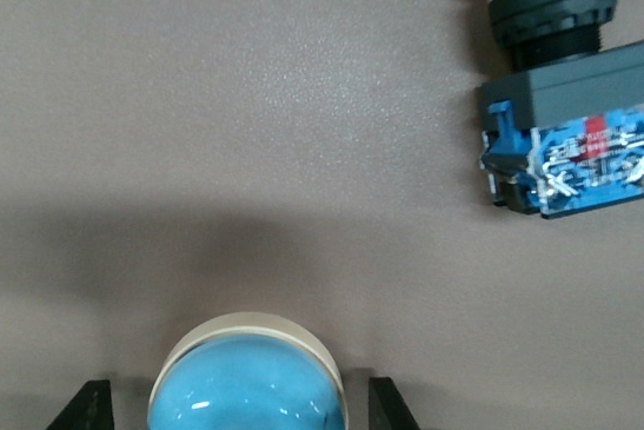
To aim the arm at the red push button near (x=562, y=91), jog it 3 inches to the right and 4 inches up.
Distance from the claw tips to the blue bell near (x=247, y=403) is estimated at 2 inches.
